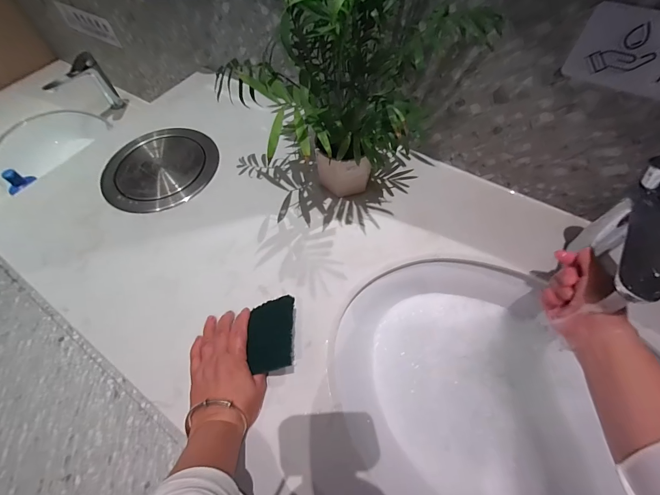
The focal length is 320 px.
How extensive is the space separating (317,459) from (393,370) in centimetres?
17.9

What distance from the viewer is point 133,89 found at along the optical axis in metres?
1.17

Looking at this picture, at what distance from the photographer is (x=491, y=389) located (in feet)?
1.66

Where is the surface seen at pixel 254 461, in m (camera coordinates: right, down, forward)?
(-0.092, 0.260, 0.389)

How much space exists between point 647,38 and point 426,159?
0.32 m

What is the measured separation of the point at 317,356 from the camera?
450mm

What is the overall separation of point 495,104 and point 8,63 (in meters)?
1.84

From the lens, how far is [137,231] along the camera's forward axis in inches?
22.28

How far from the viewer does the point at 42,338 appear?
1226 millimetres

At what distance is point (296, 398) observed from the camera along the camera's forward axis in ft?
1.39

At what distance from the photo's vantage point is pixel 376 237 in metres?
0.54

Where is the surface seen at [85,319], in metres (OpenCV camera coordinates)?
(-0.359, 0.106, 0.472)

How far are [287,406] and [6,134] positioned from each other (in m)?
1.32

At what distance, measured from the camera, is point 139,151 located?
652mm

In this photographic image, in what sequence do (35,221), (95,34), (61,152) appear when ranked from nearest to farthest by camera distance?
(35,221) < (95,34) < (61,152)

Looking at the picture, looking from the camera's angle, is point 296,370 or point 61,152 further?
point 61,152

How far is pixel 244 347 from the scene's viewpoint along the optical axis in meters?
0.42

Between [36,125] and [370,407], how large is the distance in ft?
4.68

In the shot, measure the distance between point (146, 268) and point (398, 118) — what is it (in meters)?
0.45

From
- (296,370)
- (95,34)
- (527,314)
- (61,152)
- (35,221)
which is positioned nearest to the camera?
(296,370)

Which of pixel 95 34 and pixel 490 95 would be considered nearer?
pixel 490 95

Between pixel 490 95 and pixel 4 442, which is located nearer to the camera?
pixel 490 95

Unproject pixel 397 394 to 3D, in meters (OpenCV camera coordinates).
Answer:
(0.105, 0.226, 0.495)
